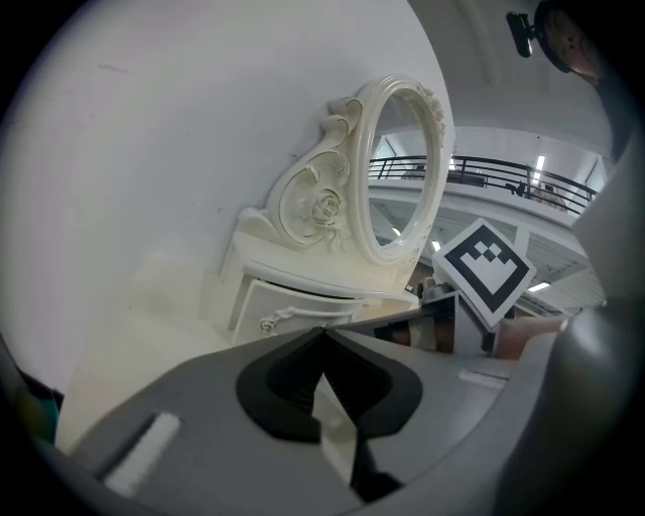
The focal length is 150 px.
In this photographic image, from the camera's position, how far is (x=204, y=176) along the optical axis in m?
0.18

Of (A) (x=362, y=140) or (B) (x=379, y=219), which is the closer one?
(A) (x=362, y=140)

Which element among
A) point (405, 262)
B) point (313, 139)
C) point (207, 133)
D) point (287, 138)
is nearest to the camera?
point (207, 133)

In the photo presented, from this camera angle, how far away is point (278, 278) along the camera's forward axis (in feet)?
0.41

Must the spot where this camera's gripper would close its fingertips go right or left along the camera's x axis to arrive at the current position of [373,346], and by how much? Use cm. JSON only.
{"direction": "right", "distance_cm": 2.2}

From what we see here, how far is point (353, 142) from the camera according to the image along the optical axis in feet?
0.83

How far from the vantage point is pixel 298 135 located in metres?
0.23

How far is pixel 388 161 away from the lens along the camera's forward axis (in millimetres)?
3788

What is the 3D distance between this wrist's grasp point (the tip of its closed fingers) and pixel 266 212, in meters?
0.19

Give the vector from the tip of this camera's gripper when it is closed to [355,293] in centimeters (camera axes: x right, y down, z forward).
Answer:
(3.6, -0.5, 8.4)

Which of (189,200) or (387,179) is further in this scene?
(387,179)

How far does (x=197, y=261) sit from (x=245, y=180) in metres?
0.15

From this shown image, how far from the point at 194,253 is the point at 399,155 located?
512.5cm

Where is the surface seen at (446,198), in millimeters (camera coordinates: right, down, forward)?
(2554, -1207, 2470)

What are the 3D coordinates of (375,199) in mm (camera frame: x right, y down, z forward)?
(1483, -1606, 3917)

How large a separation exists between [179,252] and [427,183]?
0.86 meters

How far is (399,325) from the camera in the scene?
102 millimetres

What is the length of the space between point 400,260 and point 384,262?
0.13 meters

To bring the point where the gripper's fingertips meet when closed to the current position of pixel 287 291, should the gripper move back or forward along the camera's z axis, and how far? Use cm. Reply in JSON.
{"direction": "forward", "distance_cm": 2.7}

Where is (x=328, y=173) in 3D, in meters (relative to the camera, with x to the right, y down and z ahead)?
(0.012, -0.153, 0.258)

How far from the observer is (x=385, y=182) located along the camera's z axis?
3595 mm

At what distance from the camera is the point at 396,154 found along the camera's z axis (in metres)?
3.66

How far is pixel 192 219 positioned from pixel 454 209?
3.67 m

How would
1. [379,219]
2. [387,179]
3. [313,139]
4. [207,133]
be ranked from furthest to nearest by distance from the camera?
[379,219]
[387,179]
[313,139]
[207,133]

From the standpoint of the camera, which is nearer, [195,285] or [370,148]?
[195,285]

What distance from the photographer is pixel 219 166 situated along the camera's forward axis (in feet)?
0.60

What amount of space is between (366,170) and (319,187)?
0.11 meters
